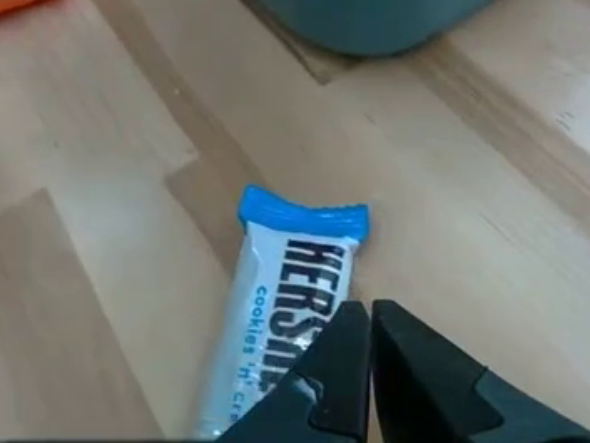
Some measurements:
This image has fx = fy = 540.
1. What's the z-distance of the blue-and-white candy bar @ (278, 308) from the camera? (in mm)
124 mm
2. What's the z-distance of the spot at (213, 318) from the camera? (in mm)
137 mm
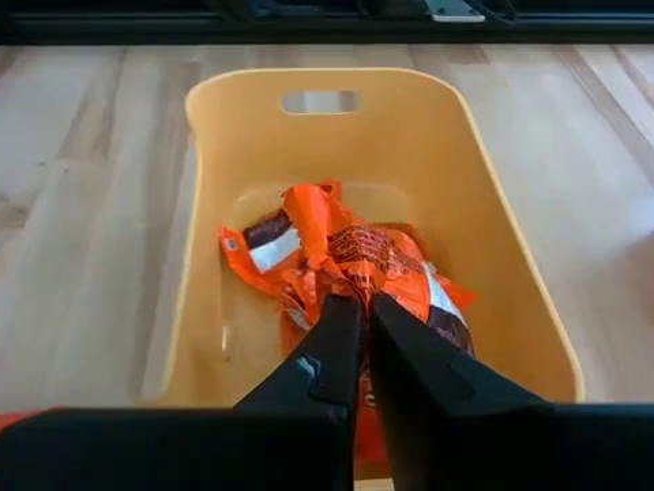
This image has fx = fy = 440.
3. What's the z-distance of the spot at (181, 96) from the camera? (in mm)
354 mm
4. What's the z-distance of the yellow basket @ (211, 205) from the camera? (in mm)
244 mm
